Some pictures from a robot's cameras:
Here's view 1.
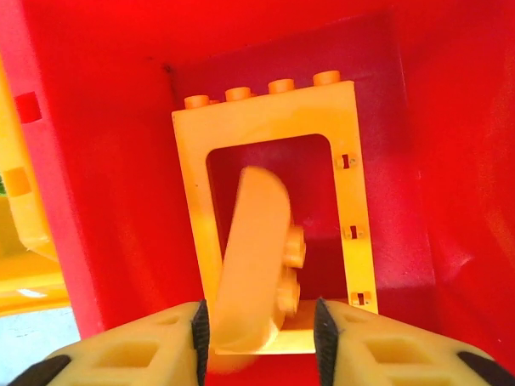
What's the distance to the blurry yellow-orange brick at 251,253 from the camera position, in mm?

117

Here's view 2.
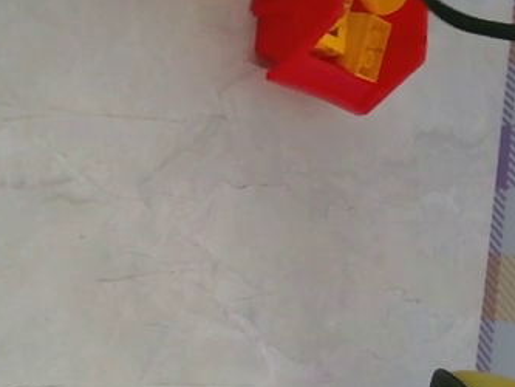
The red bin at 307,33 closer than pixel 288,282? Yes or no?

Yes

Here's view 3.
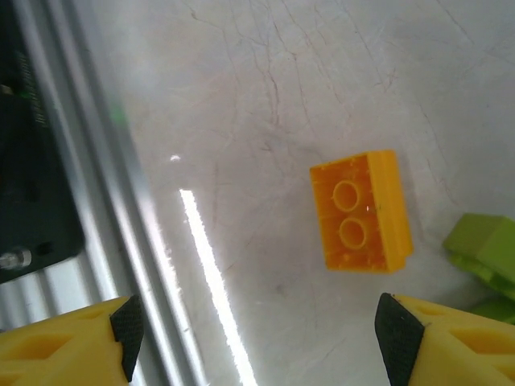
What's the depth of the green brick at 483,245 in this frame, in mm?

119

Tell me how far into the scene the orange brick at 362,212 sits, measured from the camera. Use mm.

128

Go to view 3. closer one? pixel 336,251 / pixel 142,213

pixel 336,251

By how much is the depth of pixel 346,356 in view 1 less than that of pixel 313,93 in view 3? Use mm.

97

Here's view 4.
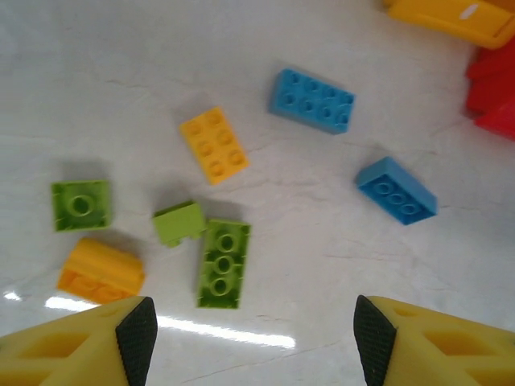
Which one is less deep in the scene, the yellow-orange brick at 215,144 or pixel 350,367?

yellow-orange brick at 215,144

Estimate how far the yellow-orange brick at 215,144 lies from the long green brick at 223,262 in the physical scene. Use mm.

85

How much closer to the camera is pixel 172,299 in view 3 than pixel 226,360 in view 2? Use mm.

271

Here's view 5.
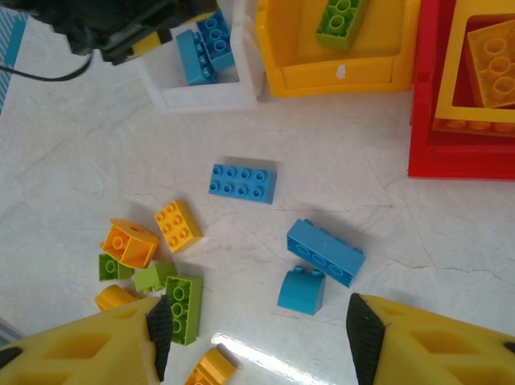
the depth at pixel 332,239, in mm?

259

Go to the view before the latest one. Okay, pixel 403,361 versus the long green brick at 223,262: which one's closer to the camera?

pixel 403,361

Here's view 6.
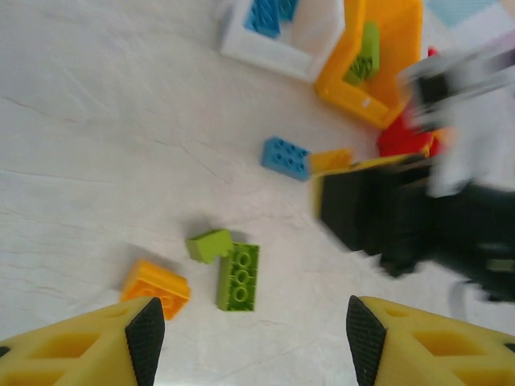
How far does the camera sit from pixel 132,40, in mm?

296

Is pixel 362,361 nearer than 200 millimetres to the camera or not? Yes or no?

Yes

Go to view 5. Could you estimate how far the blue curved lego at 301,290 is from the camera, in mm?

264

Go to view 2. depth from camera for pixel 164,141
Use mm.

391

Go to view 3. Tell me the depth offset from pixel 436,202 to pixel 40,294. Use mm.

35

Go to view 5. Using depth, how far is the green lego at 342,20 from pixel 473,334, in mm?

294

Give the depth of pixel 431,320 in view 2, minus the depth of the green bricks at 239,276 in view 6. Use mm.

365

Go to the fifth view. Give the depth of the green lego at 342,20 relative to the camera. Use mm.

288

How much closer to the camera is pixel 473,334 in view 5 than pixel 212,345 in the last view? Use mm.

233

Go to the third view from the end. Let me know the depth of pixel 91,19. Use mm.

214

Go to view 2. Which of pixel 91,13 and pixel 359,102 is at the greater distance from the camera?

pixel 359,102

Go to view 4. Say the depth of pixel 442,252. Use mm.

310

